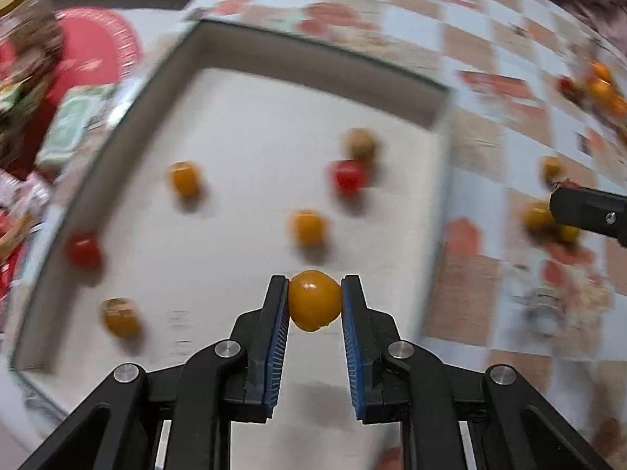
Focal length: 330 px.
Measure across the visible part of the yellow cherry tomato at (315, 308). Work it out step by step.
Physical size ≈ 2.2 cm
Opposite edges: (315, 270), (315, 331)
Apparent size = 331 − 270 = 61 px
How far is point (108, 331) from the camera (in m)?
0.150
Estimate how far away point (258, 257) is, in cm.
19.2
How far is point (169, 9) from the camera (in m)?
1.052
